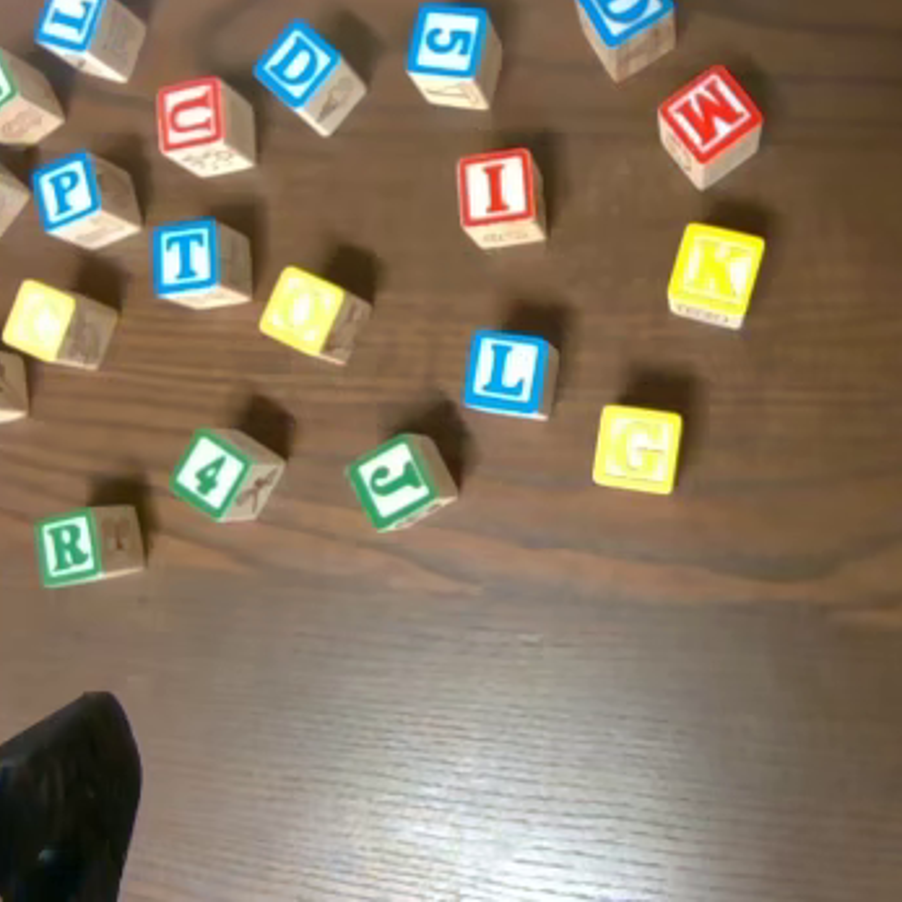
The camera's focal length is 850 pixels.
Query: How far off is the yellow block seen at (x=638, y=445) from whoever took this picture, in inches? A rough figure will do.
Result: 12in
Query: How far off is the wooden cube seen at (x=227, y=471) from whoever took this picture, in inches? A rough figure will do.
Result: 14in
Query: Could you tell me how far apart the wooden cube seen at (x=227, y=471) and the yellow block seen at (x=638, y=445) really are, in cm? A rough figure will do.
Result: 17cm
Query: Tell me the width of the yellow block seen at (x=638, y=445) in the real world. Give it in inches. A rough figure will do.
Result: 1in
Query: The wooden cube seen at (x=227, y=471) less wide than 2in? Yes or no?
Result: yes
